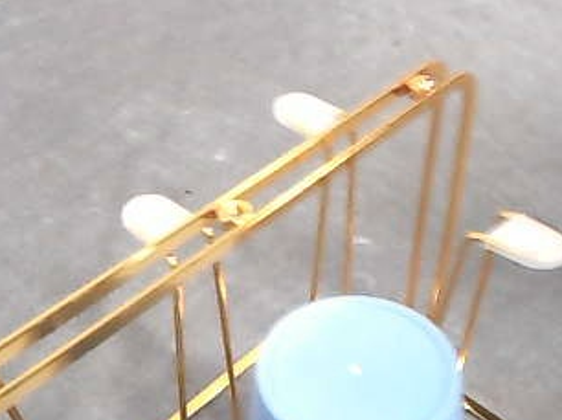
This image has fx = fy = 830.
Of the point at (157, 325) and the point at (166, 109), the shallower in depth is the point at (157, 325).
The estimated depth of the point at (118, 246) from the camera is 47.5cm.
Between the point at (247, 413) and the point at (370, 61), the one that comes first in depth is the point at (247, 413).
